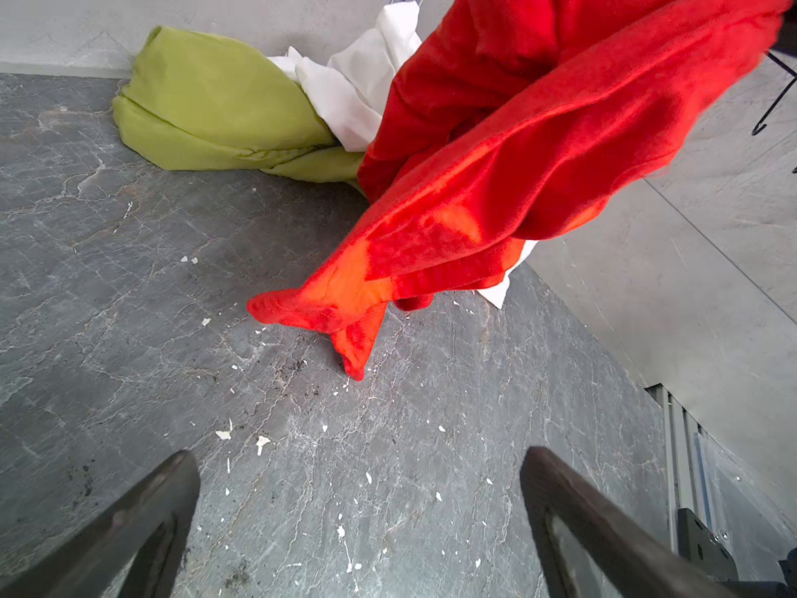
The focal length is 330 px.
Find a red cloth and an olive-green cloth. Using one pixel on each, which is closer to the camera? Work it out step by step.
Red cloth: at (549, 98), depth ≈ 11.7 cm
Olive-green cloth: at (210, 108), depth ≈ 28.3 cm
Comparison: 11.7 < 28.3
Closer: red cloth
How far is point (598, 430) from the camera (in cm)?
39.5
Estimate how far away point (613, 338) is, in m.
0.576
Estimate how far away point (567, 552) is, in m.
0.081
